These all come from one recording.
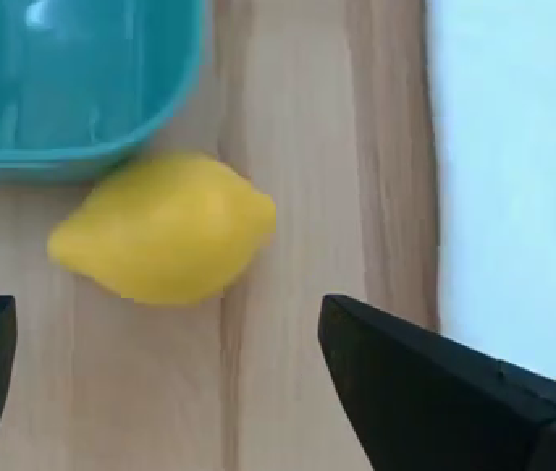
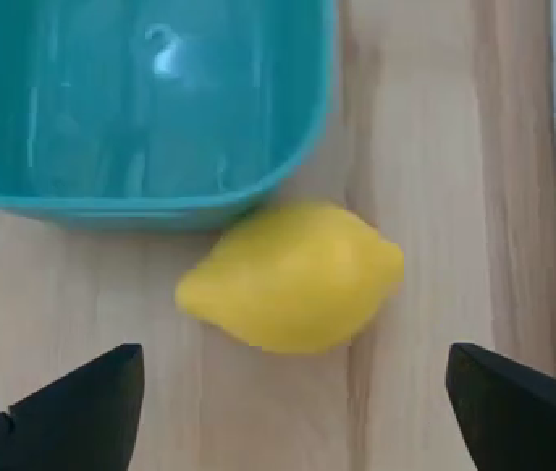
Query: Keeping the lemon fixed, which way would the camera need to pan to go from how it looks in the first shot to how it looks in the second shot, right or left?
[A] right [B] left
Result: [B] left
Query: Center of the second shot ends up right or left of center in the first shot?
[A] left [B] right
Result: [A] left
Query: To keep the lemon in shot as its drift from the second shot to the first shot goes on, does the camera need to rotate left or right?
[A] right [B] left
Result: [B] left
